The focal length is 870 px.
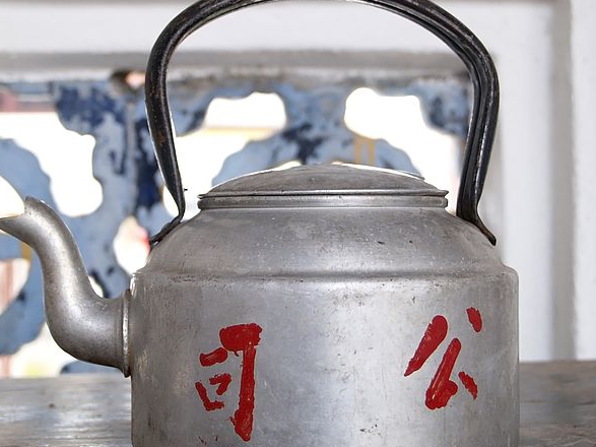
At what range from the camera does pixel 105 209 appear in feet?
5.22

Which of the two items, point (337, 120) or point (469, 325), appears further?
point (337, 120)

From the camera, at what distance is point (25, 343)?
5.19 ft

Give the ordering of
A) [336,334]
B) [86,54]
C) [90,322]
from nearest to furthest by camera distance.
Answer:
[336,334] → [90,322] → [86,54]

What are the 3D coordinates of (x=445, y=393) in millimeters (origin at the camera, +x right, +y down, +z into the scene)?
(104, 120, 614)

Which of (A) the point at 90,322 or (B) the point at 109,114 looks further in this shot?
(B) the point at 109,114

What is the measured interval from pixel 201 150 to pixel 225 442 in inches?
41.0

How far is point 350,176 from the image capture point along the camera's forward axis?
0.66 meters

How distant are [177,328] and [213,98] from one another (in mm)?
1020

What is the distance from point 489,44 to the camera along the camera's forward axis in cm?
155

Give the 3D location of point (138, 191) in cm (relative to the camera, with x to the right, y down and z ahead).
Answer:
(-29, -6, 159)

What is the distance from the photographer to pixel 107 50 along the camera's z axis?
148 cm

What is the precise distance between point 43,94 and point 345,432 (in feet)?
3.84

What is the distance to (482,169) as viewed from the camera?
73 centimetres

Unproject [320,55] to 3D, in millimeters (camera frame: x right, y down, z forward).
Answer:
(39, -295, 1529)

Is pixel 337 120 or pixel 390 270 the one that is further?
pixel 337 120

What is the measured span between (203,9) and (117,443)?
39cm

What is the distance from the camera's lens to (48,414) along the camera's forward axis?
3.07ft

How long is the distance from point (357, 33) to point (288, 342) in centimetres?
100

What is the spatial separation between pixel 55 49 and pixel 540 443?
1.07 metres

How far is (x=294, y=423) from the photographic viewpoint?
0.59 meters

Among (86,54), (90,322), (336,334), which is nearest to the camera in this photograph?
(336,334)

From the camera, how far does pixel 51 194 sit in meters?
1.59
